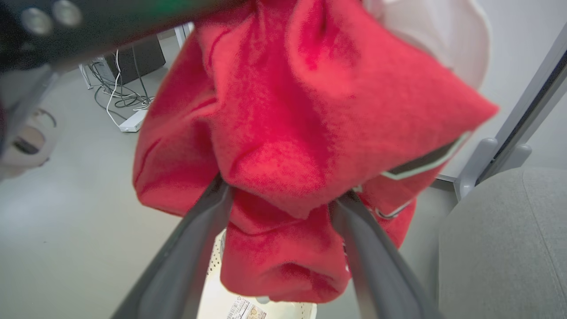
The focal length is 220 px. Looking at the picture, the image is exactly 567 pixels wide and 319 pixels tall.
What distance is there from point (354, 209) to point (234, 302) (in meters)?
0.54

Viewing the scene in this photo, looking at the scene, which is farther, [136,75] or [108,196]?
[136,75]

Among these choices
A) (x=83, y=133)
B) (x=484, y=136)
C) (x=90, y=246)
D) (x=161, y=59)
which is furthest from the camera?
(x=161, y=59)

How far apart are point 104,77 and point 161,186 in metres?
2.02

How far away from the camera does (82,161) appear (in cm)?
93.8

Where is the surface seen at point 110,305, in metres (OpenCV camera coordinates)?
(-0.415, 0.360, 0.502)

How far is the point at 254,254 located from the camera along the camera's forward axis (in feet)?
0.37

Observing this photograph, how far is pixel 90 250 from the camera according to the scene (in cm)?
61.7

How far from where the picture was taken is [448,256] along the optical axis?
40.2 cm

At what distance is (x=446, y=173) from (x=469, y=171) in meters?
0.06

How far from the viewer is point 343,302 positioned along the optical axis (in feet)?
1.61

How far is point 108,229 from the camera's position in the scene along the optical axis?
0.67 meters

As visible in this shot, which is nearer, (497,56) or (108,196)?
(497,56)

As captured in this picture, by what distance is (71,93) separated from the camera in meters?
1.57

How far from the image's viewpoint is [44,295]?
0.52 metres

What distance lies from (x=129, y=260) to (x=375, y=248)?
2.443ft

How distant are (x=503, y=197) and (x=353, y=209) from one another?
42.3 cm

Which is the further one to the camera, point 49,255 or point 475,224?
point 49,255

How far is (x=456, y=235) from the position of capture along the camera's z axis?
402mm

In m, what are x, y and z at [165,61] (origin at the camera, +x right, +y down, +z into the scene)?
(-1.056, -0.881, 1.946)

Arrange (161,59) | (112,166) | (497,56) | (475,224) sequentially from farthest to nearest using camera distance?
(161,59), (112,166), (497,56), (475,224)

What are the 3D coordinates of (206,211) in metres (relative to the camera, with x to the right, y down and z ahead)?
(-0.026, 0.019, 0.075)

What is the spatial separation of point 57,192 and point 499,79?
1.46 m
